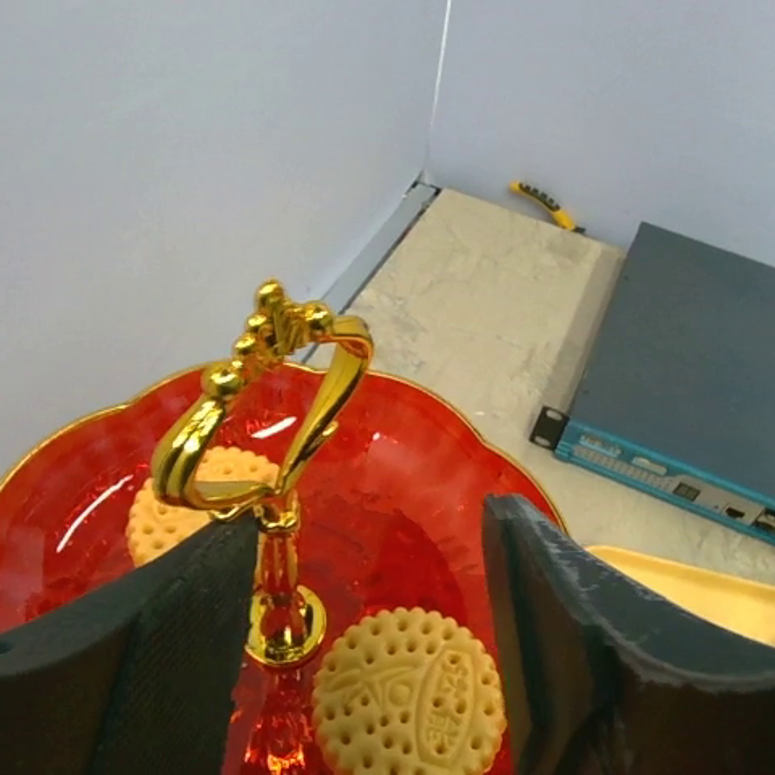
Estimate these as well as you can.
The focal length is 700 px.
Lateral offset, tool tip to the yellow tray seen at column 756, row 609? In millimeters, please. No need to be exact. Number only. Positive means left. -232
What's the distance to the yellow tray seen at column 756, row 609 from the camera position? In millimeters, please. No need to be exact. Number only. 456
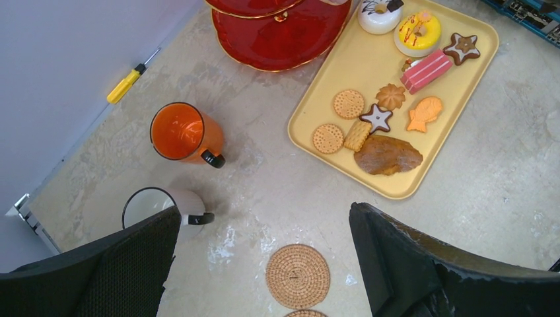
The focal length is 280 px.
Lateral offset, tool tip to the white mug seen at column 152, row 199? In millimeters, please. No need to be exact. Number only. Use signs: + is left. 185
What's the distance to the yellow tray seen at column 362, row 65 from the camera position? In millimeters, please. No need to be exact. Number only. 463
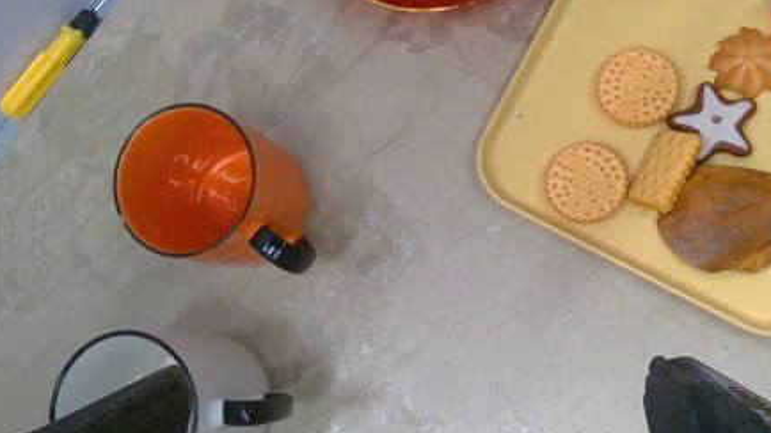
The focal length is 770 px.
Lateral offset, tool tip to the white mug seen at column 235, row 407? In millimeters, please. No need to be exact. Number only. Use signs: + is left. 115
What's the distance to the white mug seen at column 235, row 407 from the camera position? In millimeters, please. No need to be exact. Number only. 401
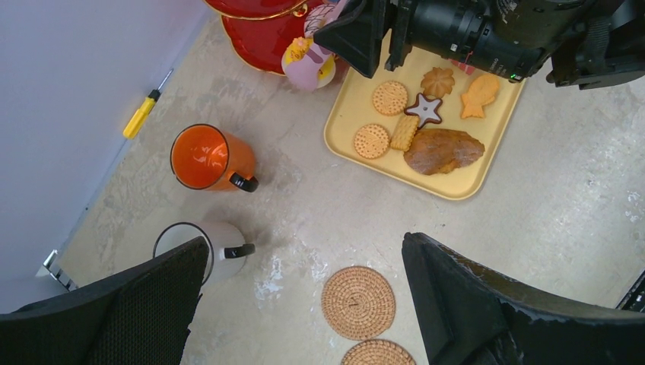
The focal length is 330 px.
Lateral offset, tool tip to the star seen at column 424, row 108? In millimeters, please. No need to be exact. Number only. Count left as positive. -138
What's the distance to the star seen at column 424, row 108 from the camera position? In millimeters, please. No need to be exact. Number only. 438
